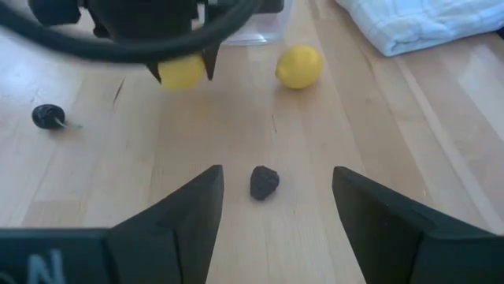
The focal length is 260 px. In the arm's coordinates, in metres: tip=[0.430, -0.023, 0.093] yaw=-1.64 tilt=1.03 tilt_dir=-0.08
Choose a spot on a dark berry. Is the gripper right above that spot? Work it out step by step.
Dark berry: pixel (48, 113)
Going straight down, the gripper lands at: (266, 252)
Error right in the image ≈ -0.201 m
Error up in the image ≈ 0.114 m
Image right, in the arm's axes = (cos(yaw), sin(yaw)) = (cos(-1.64), sin(-1.64)) = (-0.069, -0.998)
Image up, in the arm's axes = (-sin(yaw), cos(yaw)) = (0.998, -0.069)
Move = error right × image right + error up × image up = -0.201 × (-0.069, -0.998) + 0.114 × (0.998, -0.069) = (0.128, 0.193) m
New position = tip + move = (0.430, -0.023) + (0.128, 0.193) = (0.558, 0.170) m
Distance to move = √(0.128² + 0.193²) = 0.232 m
Lined up (within 0.02 m)? 0.232 ≥ 0.02, so no
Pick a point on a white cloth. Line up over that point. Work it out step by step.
White cloth: pixel (405, 26)
Going straight down, the gripper lands at: (266, 252)
Error right in the image ≈ 0.162 m
Error up in the image ≈ 0.230 m
Image right, in the arm's axes = (cos(yaw), sin(yaw)) = (cos(-1.64), sin(-1.64)) = (-0.069, -0.998)
Image up, in the arm's axes = (-sin(yaw), cos(yaw)) = (0.998, -0.069)
Move = error right × image right + error up × image up = 0.162 × (-0.069, -0.998) + 0.230 × (0.998, -0.069) = (0.218, -0.178) m
New position = tip + move = (0.430, -0.023) + (0.218, -0.178) = (0.648, -0.201) m
Distance to move = √(0.218² + (-0.178)²) = 0.281 m
Lined up before the move (within 0.02 m)? 0.281 ≥ 0.02, so no
